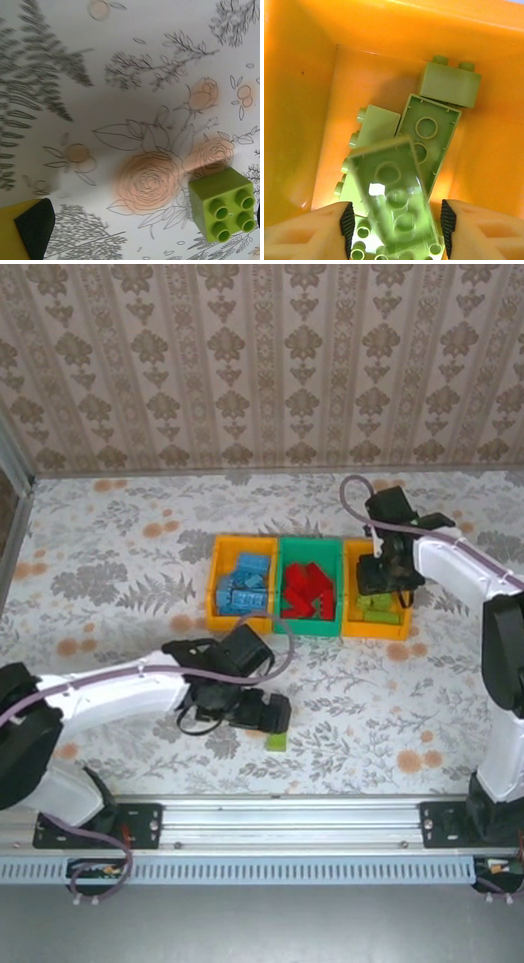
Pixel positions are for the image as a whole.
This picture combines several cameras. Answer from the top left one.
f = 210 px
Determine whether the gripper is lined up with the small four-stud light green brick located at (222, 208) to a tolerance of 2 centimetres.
no
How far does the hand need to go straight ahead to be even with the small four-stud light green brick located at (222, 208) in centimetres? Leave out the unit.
1.5
